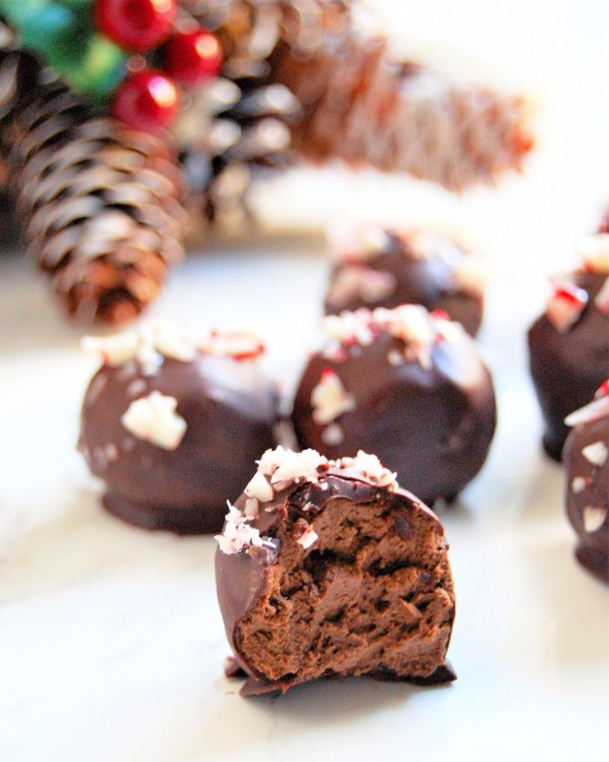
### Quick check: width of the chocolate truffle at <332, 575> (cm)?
3 cm

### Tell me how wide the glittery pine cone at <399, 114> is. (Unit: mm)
24 mm

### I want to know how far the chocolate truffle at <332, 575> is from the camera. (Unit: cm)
19 cm

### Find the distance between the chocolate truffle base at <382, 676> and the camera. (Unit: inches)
8 in

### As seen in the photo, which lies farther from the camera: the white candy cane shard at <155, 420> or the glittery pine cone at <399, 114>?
The glittery pine cone

